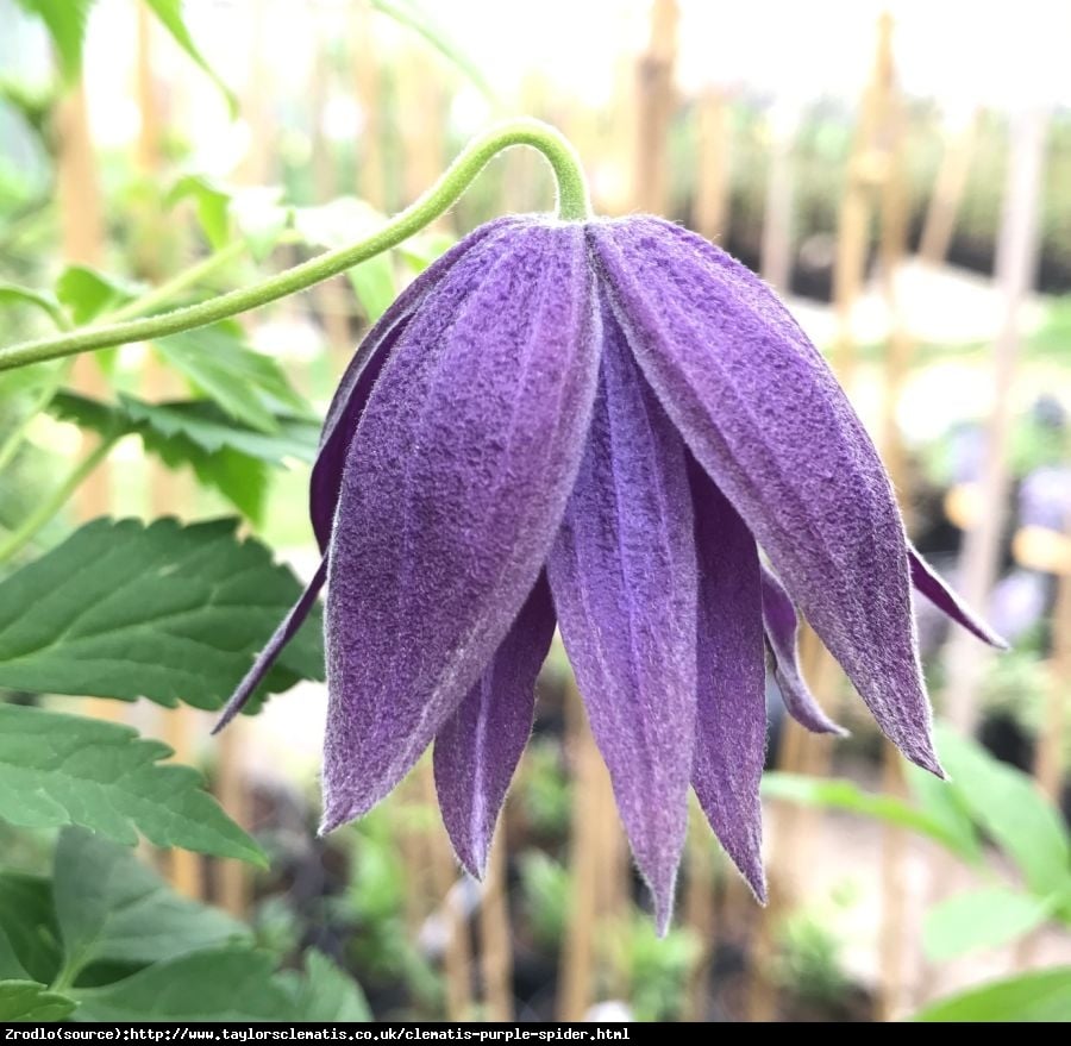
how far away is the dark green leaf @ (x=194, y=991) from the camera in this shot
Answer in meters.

~0.133 m

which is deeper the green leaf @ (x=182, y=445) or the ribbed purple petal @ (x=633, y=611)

the green leaf

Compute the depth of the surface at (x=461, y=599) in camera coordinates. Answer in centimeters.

~10.2 cm

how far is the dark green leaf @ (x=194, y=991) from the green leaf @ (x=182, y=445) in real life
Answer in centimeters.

~4.6 cm

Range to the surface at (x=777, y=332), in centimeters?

~10.6 cm

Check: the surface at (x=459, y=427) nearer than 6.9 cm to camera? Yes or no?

no

